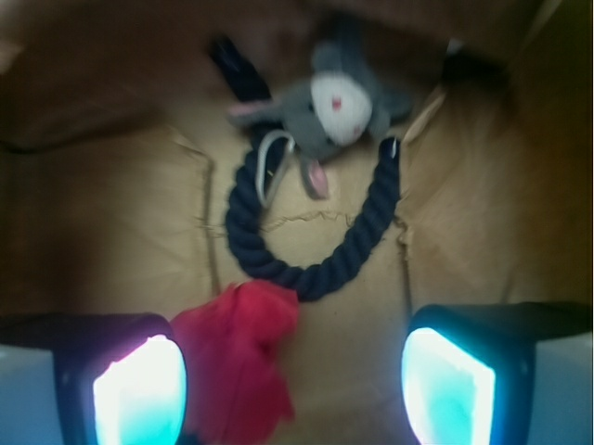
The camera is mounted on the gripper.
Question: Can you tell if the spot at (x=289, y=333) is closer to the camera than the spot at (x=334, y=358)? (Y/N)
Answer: Y.

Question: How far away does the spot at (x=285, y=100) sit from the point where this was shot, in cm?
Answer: 14.1

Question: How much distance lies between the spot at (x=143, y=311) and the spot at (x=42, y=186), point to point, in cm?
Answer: 8.7

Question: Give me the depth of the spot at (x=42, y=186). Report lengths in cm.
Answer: 15.7

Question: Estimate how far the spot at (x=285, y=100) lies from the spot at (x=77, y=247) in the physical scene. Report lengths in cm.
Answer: 13.2

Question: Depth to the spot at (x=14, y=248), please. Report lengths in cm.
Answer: 15.1

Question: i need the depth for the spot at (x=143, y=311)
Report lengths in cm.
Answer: 16.0

